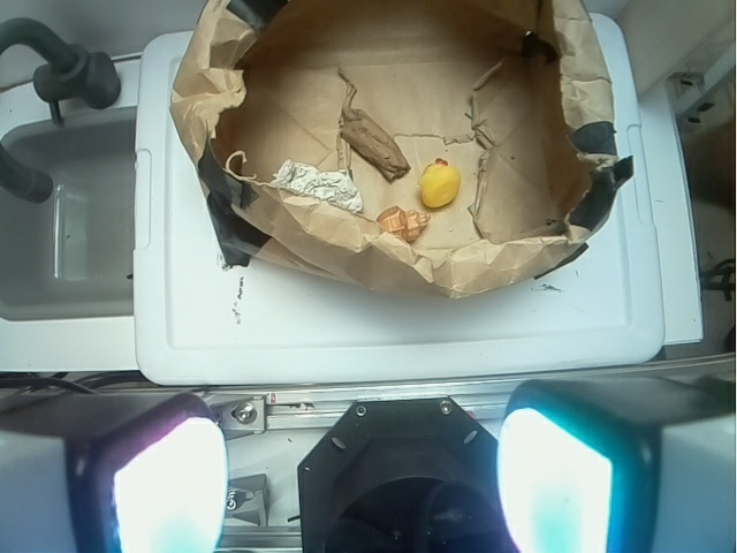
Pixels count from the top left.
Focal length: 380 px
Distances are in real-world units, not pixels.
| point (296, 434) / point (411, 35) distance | 0.339 m |
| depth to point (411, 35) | 0.298 m |
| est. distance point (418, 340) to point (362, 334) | 0.044 m |
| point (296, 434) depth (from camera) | 0.310 m |
